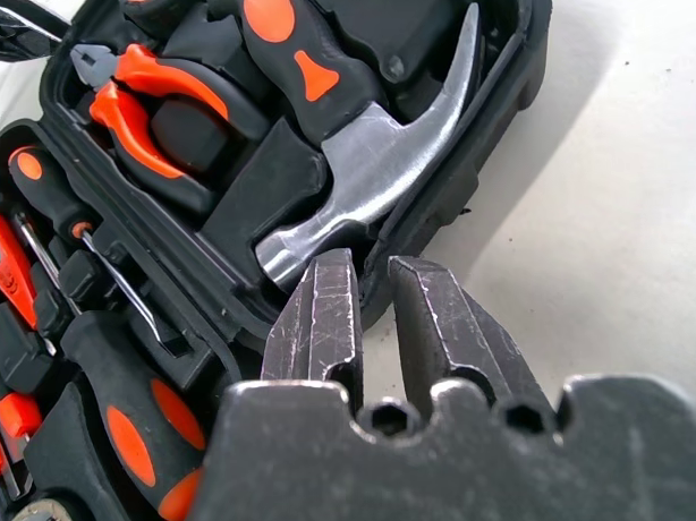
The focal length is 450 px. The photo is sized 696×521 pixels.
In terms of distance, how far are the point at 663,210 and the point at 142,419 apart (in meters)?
0.165

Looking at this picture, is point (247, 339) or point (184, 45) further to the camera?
point (184, 45)

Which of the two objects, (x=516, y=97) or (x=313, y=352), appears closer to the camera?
(x=313, y=352)

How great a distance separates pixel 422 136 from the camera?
0.131m

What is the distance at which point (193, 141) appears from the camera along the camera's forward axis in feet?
0.594

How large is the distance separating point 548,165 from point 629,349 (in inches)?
2.14

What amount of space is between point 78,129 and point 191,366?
139 mm

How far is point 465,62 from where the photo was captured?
12.9 centimetres

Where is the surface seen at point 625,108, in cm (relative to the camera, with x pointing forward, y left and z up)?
(12.4, -7.7, 4.2)

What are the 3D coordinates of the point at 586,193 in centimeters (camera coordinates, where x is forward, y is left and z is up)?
(12.5, -6.6, 1.9)

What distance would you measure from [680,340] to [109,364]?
17.7 cm

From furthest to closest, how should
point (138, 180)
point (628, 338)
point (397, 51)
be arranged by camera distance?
point (138, 180) → point (397, 51) → point (628, 338)

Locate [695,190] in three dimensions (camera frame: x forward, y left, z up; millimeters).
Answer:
(114, -88, 18)

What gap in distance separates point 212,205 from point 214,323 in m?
0.047

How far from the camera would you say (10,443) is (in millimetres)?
186

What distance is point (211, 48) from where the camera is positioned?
186mm

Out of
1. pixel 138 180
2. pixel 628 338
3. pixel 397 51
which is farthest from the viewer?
pixel 138 180

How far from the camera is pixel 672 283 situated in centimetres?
11.2

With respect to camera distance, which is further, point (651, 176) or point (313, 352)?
point (651, 176)

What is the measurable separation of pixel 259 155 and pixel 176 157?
4.6 centimetres

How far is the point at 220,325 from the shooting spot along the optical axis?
0.503ft

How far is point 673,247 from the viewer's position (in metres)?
0.114

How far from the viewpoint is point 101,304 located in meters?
0.194
